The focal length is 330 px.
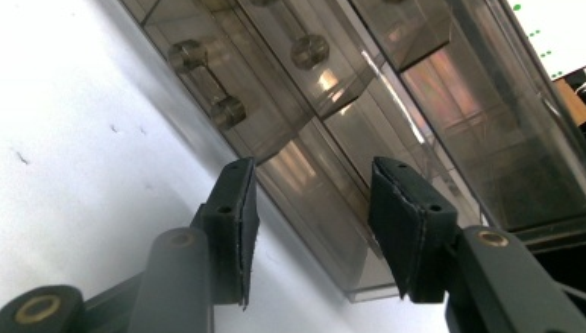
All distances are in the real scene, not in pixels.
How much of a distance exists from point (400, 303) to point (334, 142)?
0.11m

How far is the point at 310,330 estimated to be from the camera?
5.17 inches

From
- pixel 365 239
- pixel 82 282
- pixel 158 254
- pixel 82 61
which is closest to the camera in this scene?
pixel 158 254

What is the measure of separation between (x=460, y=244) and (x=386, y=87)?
0.207 feet

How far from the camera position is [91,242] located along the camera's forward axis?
0.290 feet

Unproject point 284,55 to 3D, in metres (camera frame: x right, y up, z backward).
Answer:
(-0.003, 0.041, -0.122)

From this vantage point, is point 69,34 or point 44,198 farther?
point 69,34

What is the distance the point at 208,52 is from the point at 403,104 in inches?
3.05

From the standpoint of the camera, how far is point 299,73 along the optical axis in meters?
0.12

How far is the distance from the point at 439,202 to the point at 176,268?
0.06 m

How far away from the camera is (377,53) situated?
0.11 metres

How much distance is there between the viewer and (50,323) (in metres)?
0.05

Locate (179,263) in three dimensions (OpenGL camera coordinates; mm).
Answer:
(-21, -18, -60)

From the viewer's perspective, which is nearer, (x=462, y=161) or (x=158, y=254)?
(x=158, y=254)

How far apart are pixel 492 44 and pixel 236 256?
9.4cm

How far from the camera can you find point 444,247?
2.97 inches

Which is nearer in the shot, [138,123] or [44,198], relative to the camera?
[44,198]

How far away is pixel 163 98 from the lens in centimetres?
12.4

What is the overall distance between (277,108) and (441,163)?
66 mm

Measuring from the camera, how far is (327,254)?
0.507ft

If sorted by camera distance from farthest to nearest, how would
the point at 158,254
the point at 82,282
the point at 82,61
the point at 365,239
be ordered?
the point at 365,239 → the point at 82,61 → the point at 82,282 → the point at 158,254

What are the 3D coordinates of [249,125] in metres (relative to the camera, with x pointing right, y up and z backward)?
(-0.019, 0.017, -0.140)

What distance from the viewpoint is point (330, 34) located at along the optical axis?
11.3 centimetres
